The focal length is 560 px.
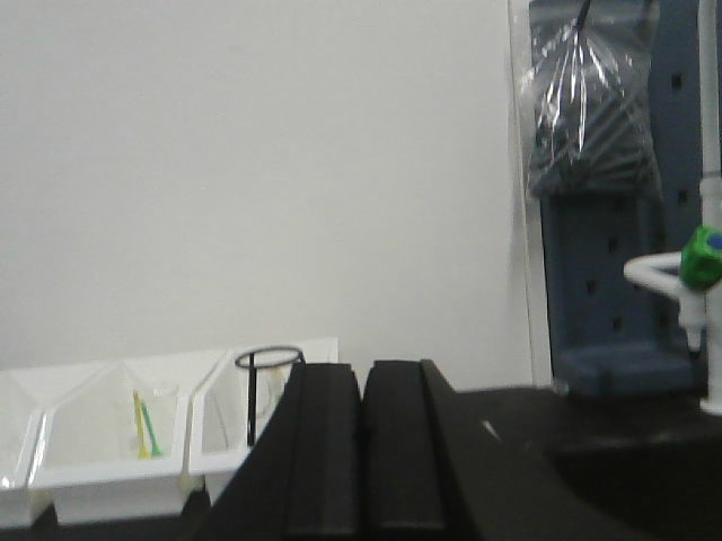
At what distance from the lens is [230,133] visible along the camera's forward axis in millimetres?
822

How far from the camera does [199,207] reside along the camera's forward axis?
0.831m

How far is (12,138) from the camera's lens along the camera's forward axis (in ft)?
2.676

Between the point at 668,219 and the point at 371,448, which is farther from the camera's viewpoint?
the point at 668,219

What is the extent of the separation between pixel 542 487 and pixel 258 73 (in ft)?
2.680

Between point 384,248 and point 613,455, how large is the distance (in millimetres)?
402

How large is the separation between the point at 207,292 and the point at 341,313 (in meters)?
0.205

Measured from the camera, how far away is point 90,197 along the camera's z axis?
2.709 ft

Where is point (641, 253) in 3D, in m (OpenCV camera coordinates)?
(0.406, -0.005, 0.823)

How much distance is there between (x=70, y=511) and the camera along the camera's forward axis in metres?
0.588

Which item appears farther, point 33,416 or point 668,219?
point 668,219

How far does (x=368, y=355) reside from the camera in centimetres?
85.8

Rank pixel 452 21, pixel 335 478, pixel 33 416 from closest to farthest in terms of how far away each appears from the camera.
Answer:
pixel 335 478 → pixel 33 416 → pixel 452 21

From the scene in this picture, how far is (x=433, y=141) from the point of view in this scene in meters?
0.832

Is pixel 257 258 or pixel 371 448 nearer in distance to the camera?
pixel 371 448

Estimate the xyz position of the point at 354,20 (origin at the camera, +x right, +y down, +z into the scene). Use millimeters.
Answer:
(-13, -342, 812)

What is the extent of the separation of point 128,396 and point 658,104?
2.753 feet

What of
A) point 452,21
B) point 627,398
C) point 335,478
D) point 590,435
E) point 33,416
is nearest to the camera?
point 335,478

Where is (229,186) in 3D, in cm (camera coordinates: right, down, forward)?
(-19.9, -10.4, 82.9)

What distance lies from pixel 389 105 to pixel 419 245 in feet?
0.699

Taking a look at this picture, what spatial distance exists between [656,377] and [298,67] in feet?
2.152

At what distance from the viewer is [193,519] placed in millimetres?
580

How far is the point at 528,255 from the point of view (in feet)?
2.755
